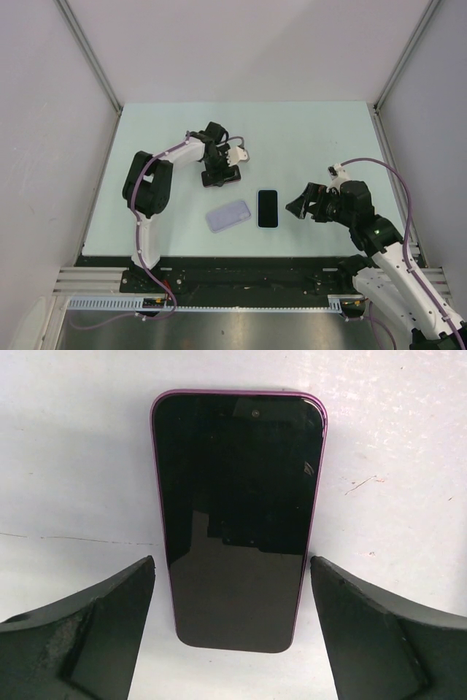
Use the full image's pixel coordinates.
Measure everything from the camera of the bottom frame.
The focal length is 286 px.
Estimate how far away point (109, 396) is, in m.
0.123
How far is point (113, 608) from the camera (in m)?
0.096
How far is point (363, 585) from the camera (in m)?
0.099
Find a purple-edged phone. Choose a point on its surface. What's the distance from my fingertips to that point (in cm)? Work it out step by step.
Where the fingertips would meet: at (232, 561), depth ≈ 14.9 cm
Purple-edged phone: at (237, 496), depth ≈ 13.4 cm
Forward = object depth - fingertip depth = 13.4 - 14.9 = -1.5 cm
Right of the fingertips ≈ 0.3 cm
Down from the fingertips ≈ -3.2 cm
Total distance = sqrt(forward^2 + right^2 + down^2) = sqrt((-1.5)^2 + 0.3^2 + (-3.2)^2) = 3.5 cm
